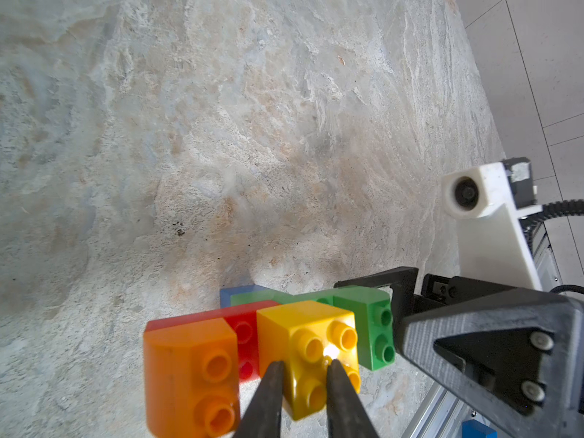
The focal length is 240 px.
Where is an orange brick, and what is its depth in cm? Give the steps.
Location: (190, 353)
Endpoints: (145, 381), (238, 376)
Size in pixels = sqrt((238 - 145)^2 + (381 - 376)^2) = 93 px
Real size: about 3.1 cm
Distance from the camera = focal length * real size / size in pixels = 240 * 3.1 / 93 = 8.0 cm
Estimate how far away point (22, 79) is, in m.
0.154
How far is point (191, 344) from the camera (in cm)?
7.8
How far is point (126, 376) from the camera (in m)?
0.168
